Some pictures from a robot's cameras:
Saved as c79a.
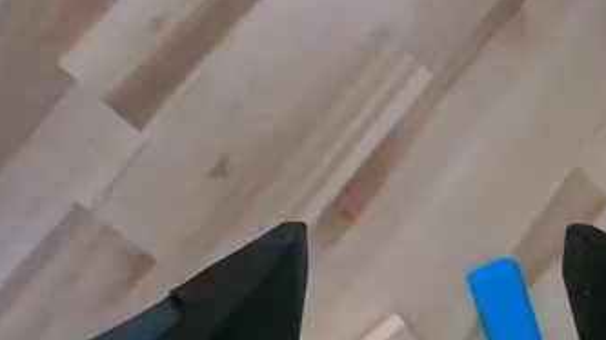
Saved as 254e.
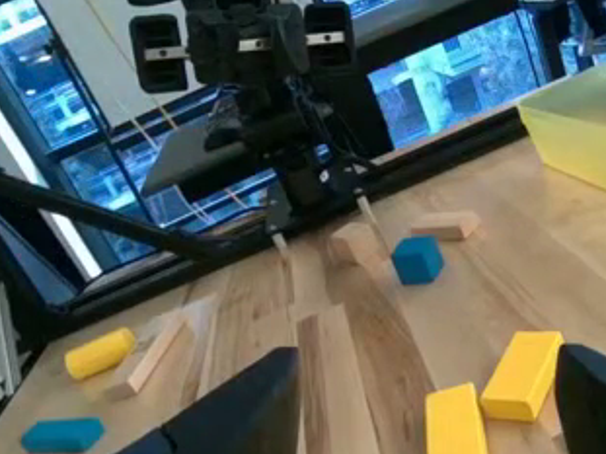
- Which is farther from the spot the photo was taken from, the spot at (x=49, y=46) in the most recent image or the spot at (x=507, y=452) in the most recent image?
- The spot at (x=49, y=46) in the most recent image is further away.
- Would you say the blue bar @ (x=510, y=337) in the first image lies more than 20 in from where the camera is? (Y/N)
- N.
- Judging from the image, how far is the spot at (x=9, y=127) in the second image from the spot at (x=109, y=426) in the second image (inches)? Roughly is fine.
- approx 130 in
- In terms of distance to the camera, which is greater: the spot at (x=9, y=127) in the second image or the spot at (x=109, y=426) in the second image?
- That's the spot at (x=9, y=127) in the second image.
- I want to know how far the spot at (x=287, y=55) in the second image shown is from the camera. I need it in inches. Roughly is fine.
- I'd estimate 21 in.
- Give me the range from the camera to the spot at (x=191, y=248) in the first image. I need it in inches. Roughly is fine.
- The spot at (x=191, y=248) in the first image sits about 11 in away.
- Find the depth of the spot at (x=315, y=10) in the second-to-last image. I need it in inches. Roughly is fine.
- Depth: 11 in.
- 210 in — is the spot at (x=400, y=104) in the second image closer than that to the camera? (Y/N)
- Y.
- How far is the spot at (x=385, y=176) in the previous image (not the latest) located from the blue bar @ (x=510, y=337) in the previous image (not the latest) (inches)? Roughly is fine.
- The distance is about 4 in.
